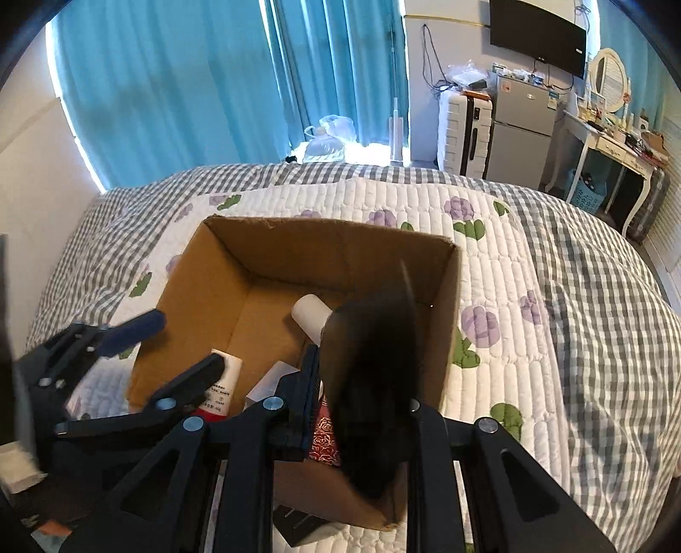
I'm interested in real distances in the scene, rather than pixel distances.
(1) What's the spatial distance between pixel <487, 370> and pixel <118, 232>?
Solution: Approximately 60.0 cm.
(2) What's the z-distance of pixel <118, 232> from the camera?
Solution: Approximately 35.6 cm.
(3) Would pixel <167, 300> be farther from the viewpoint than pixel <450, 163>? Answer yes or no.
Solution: No
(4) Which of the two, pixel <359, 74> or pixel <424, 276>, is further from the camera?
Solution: Farther: pixel <359, 74>
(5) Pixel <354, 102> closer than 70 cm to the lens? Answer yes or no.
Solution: No
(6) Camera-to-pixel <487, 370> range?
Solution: Roughly 21.3 cm.
